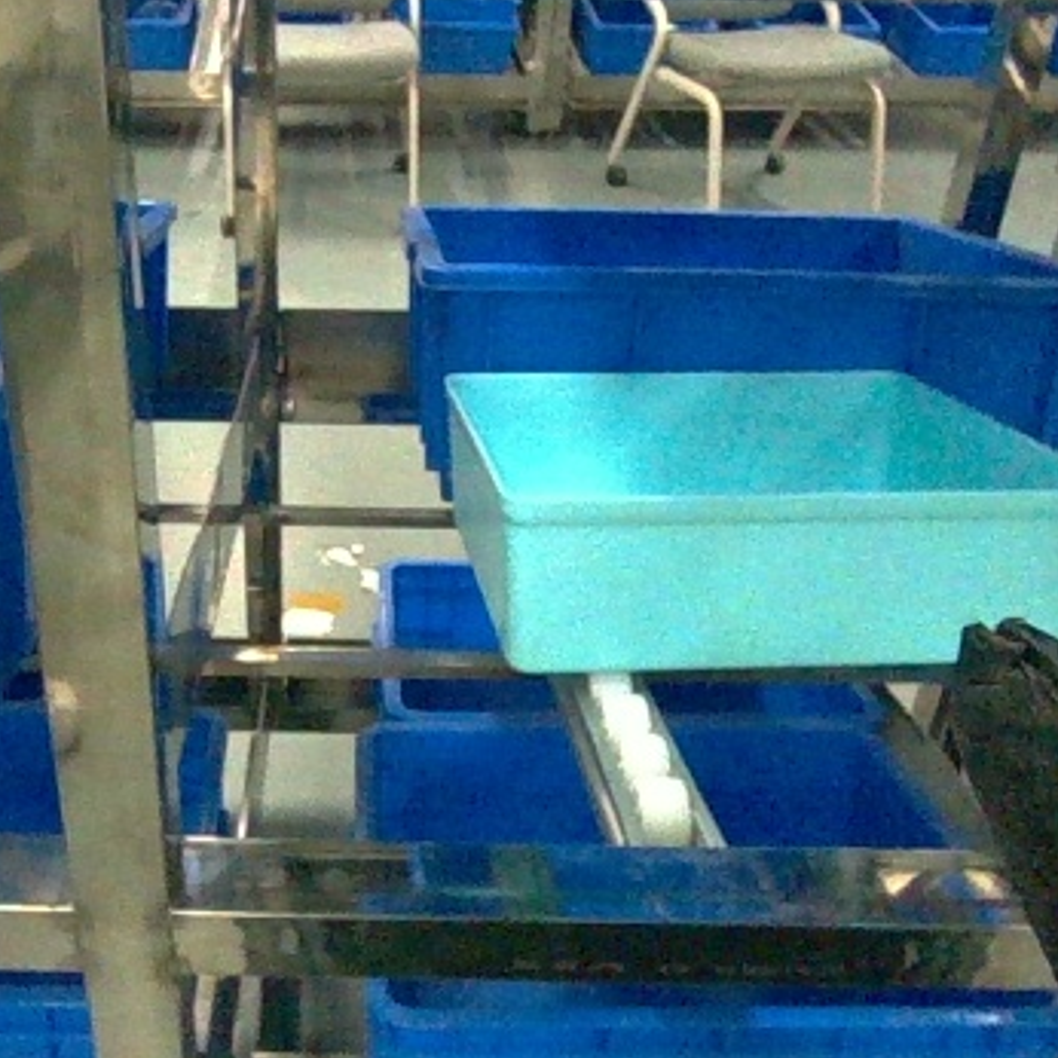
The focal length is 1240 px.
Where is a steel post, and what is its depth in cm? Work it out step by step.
Location: (68, 496)
Endpoints: (3, 377), (128, 365)
Apparent span = sqrt((128 - 3)^2 + (377 - 365)^2) = 126 px
Real span ≈ 3.7 cm
Depth = focal length * real span / apparent span = 1240 * 3.7 / 126 = 36.4 cm
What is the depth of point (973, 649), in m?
0.10
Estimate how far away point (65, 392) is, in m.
0.38
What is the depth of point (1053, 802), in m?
0.09
